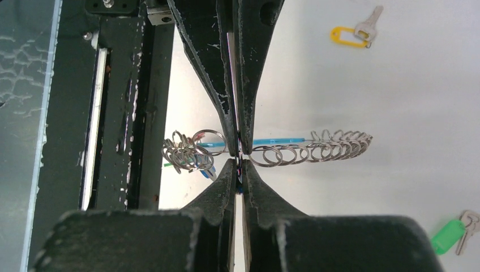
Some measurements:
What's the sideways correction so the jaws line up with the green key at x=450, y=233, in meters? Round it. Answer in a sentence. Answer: The sideways correction needed to align the end effector with the green key at x=450, y=233 is 0.24 m to the right.
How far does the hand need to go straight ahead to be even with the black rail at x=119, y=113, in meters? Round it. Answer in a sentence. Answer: Along the gripper's pointing direction, the black rail at x=119, y=113 lies ahead of the fingertips by 0.14 m.
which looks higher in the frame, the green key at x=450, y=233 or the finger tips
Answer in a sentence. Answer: In the frame, the finger tips appear higher than the green key at x=450, y=233.
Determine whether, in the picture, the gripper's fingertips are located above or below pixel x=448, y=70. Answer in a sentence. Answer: The gripper's fingertips appear below pixel x=448, y=70 in the picture.
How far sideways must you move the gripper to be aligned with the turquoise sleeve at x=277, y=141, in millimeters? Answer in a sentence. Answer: Seen from the wrist camera, the turquoise sleeve at x=277, y=141 is offset from the fingertips by 47 mm to the right.
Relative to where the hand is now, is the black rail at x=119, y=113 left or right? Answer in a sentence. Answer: Compared with the jaws, the black rail at x=119, y=113 is off to the left.
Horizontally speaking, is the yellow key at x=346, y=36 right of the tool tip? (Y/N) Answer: Y
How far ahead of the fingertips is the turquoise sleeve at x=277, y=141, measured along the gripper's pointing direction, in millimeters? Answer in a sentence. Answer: Along the tool axis, the turquoise sleeve at x=277, y=141 sits beyond the tool tip by 105 mm.
